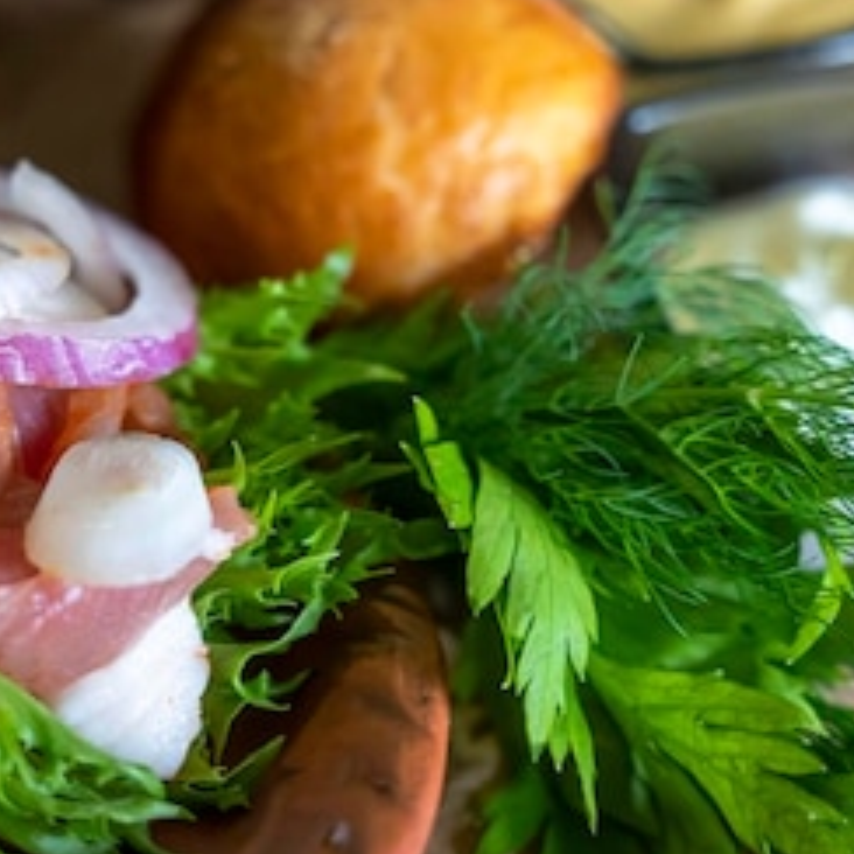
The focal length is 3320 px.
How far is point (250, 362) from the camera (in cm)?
40.9
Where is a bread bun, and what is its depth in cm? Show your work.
Pixel: (376, 117)
Endpoints: (134, 166), (617, 64)
Apparent size = sqrt((617 - 134)^2 + (166 - 64)^2) = 494 px
Real size ≈ 6.6 cm
Distance from the camera = focal length * real size / apparent size = 3320 * 6.6 / 494 = 44.4 cm
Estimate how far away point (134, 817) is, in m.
0.360
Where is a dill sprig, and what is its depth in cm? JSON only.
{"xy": [691, 600], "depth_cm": 38.9}
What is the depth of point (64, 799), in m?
0.362
